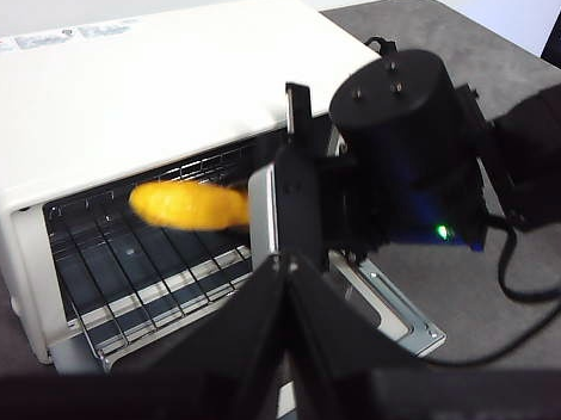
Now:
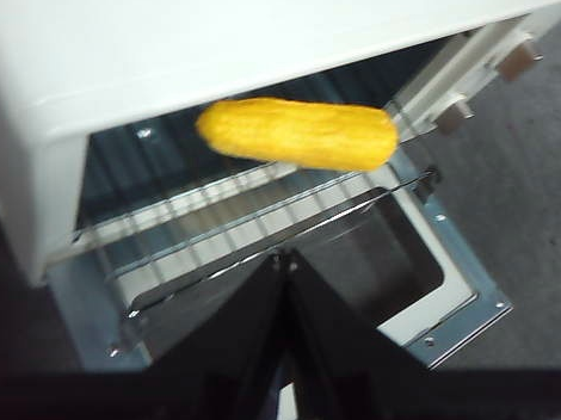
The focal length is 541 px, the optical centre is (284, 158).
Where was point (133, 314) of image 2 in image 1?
hidden
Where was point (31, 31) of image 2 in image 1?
[8, 159]
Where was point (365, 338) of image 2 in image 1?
on the gripper
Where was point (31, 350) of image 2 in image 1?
hidden
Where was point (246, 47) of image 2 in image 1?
[140, 148]
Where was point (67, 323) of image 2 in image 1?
hidden
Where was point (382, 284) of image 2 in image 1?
hidden
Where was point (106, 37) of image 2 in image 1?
[51, 156]
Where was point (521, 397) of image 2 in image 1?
on the gripper
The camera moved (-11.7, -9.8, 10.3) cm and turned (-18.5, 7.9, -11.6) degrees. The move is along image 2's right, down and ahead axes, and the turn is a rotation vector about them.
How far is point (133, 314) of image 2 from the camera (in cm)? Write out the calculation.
Match in image 1: hidden, so can't triangulate
Depth ~ 35.2 cm
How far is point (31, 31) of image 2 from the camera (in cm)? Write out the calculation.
Match in image 1: (8, 159)
Lens distortion: small
Without the rotation = (8, 159) rotated by (18.5, -7.9, 11.6) degrees = (-94, -105)
Disparity in y = -105 - 31 = -136 px
Pixels from centre = -105 - 158 = -263 px
Depth = (focal length * move down - pixels from centre * move ahead) / disparity = (541 * (-9.8) - (-263) * 10.3) / (-136) = (-5301.8 - (-2708.9)) / (-136) = -2592.9 / (-136) = 19.1 cm
